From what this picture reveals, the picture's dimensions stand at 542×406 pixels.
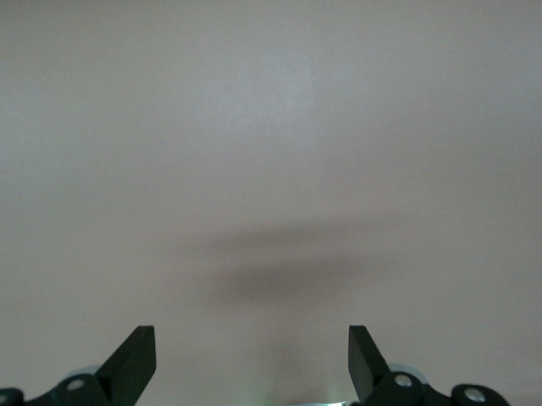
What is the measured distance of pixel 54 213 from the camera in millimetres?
616

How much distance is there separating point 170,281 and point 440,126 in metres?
0.571

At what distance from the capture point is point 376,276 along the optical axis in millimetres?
622

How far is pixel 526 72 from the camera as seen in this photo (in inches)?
21.54

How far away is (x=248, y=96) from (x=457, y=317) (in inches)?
22.60

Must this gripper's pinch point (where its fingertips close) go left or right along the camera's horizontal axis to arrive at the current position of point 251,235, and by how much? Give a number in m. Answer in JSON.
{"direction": "left", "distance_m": 0.030}

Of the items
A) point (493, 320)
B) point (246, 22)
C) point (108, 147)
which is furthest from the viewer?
point (493, 320)

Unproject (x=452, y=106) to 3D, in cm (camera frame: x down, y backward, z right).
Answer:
(-17.2, -56.1, 30.9)

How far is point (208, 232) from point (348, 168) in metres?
0.282

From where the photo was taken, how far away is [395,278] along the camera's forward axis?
0.622 meters

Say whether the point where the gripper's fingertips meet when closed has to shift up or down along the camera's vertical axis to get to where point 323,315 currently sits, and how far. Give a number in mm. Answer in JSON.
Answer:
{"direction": "down", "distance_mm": 152}

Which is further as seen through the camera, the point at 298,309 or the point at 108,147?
the point at 298,309

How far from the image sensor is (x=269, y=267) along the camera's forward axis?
0.626m

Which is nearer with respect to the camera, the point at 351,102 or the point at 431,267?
the point at 351,102

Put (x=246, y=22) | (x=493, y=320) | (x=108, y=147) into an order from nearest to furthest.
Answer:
(x=246, y=22), (x=108, y=147), (x=493, y=320)

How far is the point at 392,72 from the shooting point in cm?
55.3

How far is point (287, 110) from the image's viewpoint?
22.44 inches

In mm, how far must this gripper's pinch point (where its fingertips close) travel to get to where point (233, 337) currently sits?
532

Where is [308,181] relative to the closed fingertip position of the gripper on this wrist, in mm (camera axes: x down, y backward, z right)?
(-108, -430, 74)

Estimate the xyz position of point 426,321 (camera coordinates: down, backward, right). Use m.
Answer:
(0.225, -0.635, 0.298)

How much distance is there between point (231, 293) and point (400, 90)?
480 millimetres

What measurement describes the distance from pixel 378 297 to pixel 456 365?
0.219 meters

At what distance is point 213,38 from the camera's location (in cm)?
54.9

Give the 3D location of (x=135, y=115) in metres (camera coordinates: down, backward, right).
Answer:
(-0.162, -0.578, -0.245)

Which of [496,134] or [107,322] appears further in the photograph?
[107,322]

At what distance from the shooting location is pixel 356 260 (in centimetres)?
61.9

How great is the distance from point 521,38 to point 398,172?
0.289 metres
